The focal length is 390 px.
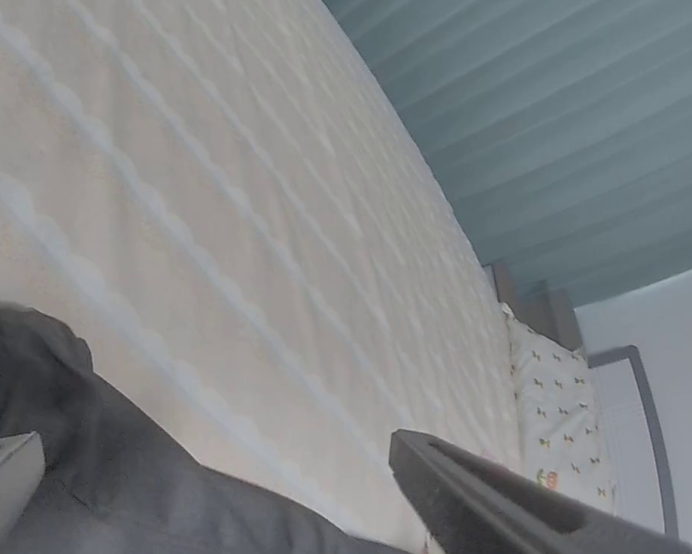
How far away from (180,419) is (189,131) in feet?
0.713

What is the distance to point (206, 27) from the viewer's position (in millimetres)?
355

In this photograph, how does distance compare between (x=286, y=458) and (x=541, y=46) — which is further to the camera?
(x=541, y=46)

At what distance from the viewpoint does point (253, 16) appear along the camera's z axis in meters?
0.471

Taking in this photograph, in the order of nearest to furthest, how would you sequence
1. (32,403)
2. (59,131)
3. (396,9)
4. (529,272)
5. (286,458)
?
(32,403)
(59,131)
(286,458)
(396,9)
(529,272)

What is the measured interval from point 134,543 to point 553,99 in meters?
1.545

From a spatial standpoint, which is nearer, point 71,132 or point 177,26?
point 71,132

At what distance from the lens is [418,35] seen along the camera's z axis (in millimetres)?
1180

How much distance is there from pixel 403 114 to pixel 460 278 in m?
0.695

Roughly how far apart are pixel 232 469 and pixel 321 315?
0.565ft

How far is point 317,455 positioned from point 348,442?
0.168ft

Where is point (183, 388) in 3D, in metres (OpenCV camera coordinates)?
(-0.092, 0.068, 0.213)

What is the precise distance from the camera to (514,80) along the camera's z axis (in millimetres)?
1235

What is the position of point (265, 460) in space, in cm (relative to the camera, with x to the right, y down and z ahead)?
(-5.0, 12.8, 25.6)

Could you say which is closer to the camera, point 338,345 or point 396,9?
point 338,345

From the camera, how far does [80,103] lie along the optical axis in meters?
0.194

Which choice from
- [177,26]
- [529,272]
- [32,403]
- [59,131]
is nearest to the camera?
[32,403]

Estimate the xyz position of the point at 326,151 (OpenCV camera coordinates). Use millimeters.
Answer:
(-21, -164, 507)

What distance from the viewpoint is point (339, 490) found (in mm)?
323

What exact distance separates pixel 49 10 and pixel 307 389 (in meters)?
0.357

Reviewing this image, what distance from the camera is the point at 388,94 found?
4.336 feet

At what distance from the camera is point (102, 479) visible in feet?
0.478

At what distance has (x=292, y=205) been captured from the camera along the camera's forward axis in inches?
15.20
